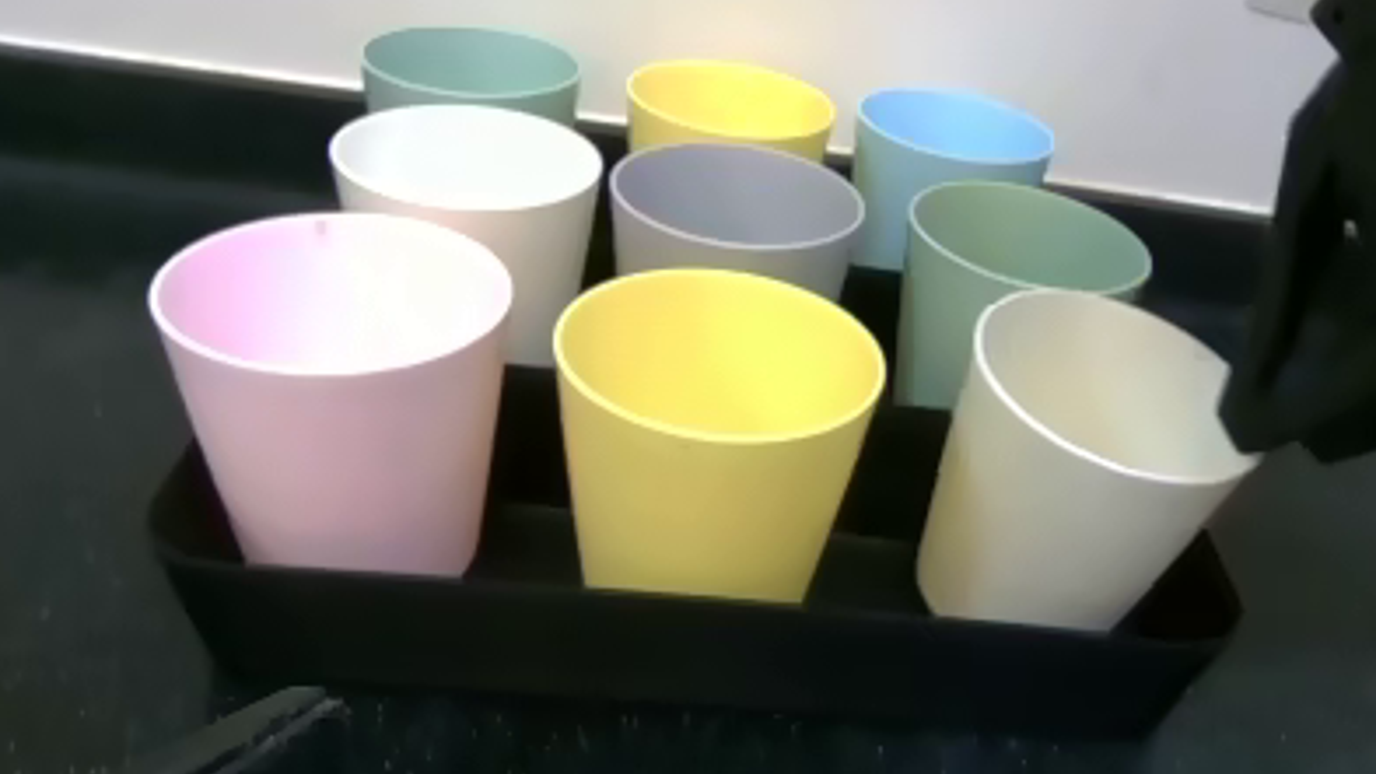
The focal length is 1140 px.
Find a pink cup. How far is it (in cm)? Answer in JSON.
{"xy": [337, 379], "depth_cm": 23.4}
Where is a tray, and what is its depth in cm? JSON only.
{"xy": [688, 642], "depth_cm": 27.5}
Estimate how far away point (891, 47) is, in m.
0.461
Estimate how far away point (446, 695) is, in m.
0.283
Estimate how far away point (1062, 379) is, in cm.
31.3
